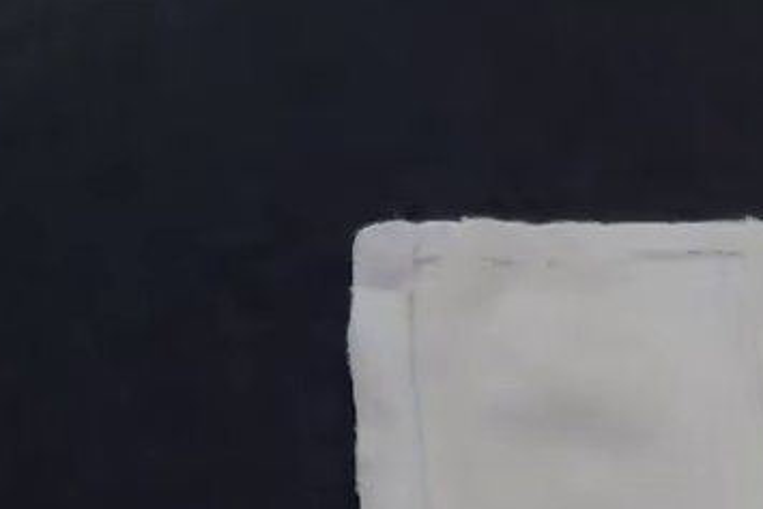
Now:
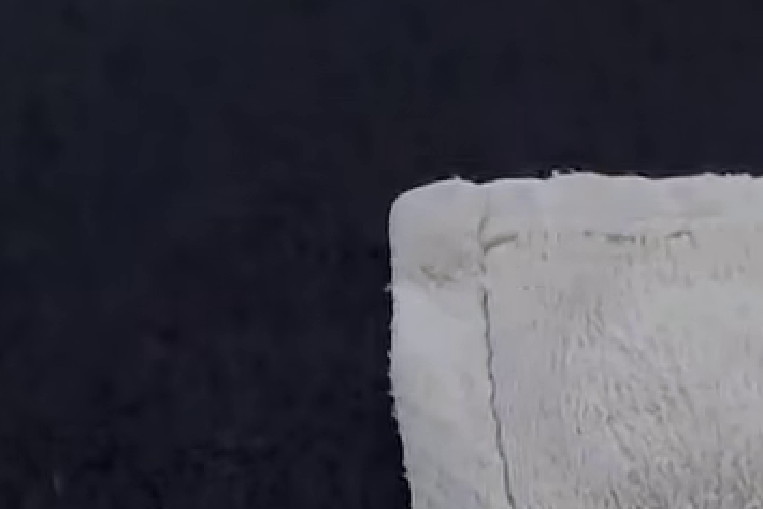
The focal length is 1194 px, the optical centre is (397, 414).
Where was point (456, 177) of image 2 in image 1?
[399, 218]
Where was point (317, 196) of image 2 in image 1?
[306, 231]
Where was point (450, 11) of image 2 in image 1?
[404, 107]
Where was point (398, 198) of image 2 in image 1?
[361, 234]
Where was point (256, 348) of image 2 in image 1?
[263, 327]
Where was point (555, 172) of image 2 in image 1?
[465, 218]
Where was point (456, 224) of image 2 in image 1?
[398, 252]
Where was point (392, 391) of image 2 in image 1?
[350, 355]
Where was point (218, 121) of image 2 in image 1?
[239, 179]
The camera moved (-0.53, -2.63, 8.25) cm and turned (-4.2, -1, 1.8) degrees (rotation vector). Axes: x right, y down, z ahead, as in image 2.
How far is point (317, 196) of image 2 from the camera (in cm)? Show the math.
Match in image 1: (306, 231)
Lens distortion: small
Corrected for the turn = (306, 231) rotated by (4.2, 1, -1.8) degrees = (319, 143)
Disparity in y = 143 − 196 = -53 px
Pixels from centre = 143 − 414 = -271 px
Depth = (focal length × move down − pixels from centre × move ahead) / disparity = (1194 × (-2.63) − (-271) × 8.25) / (-53) = (-3140.22 − (-2235.75)) / (-53) = -904.47 / (-53) = 17.1 cm
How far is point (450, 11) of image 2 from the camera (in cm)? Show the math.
Match in image 1: (404, 107)
Lens distortion: too large to triangulate
Estimated depth ≈ 19.7 cm
